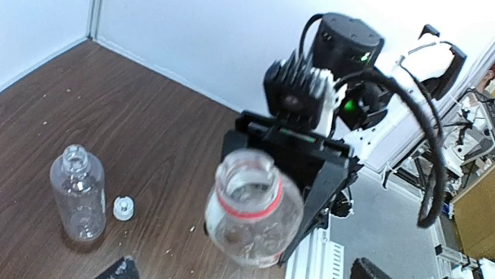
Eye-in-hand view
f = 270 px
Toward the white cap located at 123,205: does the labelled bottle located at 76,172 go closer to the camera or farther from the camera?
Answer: Farther
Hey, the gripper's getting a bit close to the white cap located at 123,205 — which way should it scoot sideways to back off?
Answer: Right
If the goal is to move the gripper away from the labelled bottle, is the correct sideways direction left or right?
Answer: Right
